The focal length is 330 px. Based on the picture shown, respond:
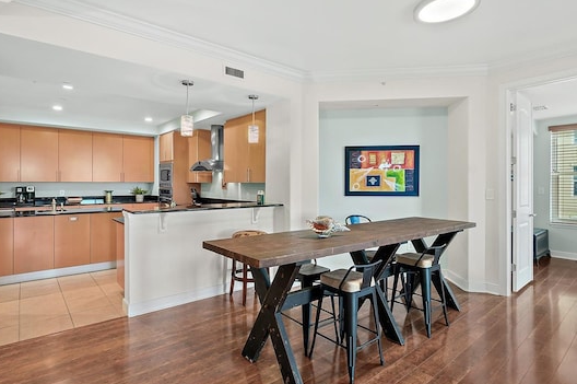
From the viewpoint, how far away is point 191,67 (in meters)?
3.12

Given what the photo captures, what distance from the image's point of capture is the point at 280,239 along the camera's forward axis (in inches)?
97.9

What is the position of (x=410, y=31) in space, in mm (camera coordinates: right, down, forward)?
(1089, -1450, 3071)

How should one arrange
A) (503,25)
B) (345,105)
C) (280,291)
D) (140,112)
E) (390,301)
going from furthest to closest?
(140,112) → (345,105) → (390,301) → (503,25) → (280,291)

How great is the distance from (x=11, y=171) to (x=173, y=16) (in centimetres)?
480

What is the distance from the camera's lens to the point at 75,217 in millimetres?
4558

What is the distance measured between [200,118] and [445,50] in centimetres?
353

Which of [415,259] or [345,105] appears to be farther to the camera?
[345,105]

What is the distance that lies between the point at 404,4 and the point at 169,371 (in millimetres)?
3189

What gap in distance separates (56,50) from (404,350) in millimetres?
3540

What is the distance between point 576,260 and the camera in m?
5.81

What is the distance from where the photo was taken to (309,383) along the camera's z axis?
2.18 m

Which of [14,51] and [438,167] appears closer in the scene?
[14,51]

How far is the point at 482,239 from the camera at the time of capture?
416 cm

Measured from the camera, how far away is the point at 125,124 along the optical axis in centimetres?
628

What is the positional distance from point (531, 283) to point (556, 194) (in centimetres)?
254

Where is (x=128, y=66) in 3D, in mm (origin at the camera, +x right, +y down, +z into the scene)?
(-1403, -1100, 2803)

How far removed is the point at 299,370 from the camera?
2.33 meters

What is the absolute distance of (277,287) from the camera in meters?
2.22

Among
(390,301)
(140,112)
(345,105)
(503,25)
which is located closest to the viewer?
(503,25)

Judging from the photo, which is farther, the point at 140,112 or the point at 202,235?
the point at 140,112

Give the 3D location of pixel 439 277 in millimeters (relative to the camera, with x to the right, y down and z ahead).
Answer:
(1439, 814, 3324)

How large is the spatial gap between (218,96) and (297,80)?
3.32ft
